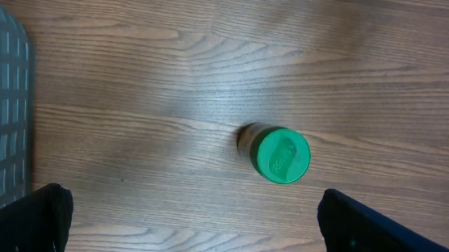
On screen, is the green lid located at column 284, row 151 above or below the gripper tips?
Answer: above
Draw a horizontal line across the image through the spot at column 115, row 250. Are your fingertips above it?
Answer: yes
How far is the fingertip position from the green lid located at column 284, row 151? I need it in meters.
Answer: approx. 0.233 m
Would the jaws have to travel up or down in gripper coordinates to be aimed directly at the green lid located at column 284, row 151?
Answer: down
